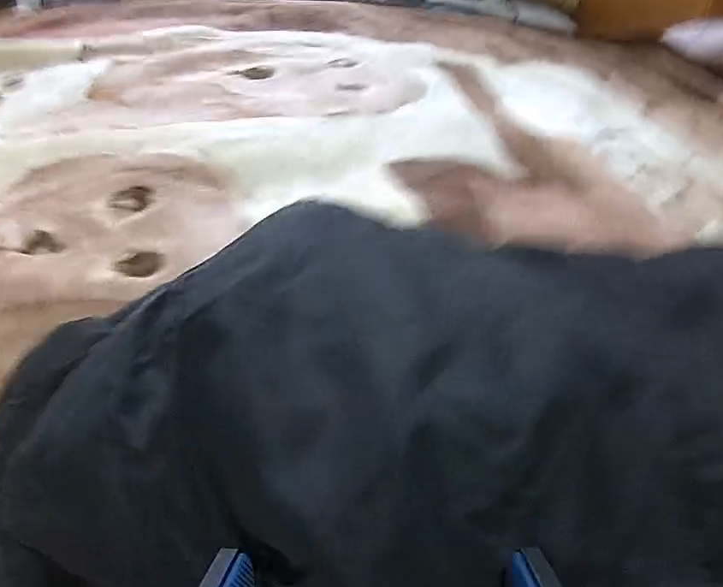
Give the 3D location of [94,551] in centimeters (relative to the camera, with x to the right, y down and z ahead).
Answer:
(-7.9, 7.0, 12.5)

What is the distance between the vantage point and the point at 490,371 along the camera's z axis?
0.536 ft

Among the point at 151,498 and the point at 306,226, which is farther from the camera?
the point at 306,226

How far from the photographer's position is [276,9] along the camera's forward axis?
2.669 ft

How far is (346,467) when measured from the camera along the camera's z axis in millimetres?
137

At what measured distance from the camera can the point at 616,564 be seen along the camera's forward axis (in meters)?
0.124

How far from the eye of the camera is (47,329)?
254mm

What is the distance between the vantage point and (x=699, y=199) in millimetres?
521

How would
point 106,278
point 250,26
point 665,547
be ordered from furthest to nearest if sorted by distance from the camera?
point 250,26 → point 106,278 → point 665,547

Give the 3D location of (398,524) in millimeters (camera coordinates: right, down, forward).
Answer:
(9, 60, 127)

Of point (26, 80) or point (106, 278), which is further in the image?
point (26, 80)

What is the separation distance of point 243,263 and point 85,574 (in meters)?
0.122

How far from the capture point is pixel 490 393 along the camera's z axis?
0.157 metres

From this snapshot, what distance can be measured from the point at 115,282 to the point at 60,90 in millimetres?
401

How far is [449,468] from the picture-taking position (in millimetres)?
139

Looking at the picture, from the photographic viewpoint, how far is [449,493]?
135 millimetres

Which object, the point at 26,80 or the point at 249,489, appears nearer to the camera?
the point at 249,489

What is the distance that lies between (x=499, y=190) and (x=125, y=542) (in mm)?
381

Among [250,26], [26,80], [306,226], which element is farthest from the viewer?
[250,26]

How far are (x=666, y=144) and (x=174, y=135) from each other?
24.23 inches

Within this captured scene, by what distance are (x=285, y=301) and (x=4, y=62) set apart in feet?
2.391

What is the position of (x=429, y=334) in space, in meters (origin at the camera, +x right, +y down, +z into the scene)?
(0.023, 0.013, 0.174)

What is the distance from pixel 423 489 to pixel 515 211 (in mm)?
311
